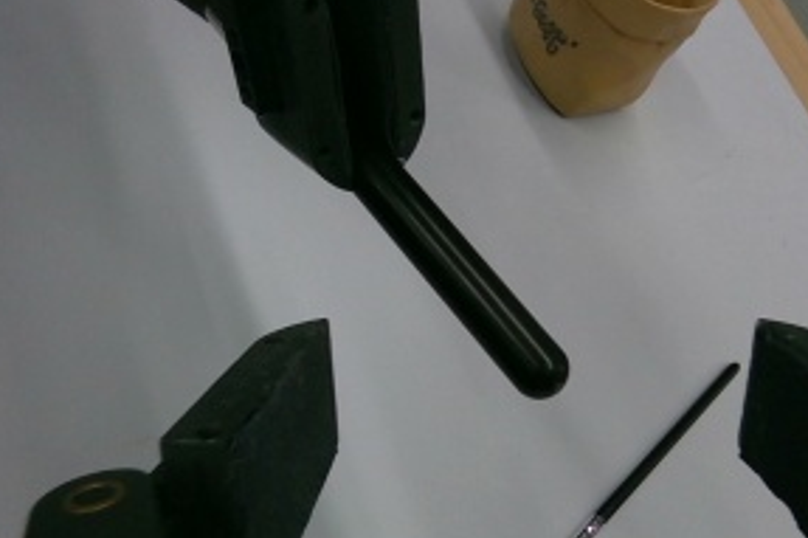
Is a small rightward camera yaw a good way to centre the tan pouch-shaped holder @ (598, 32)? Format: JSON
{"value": "yes"}

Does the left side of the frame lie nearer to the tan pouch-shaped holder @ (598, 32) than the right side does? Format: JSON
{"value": "no"}

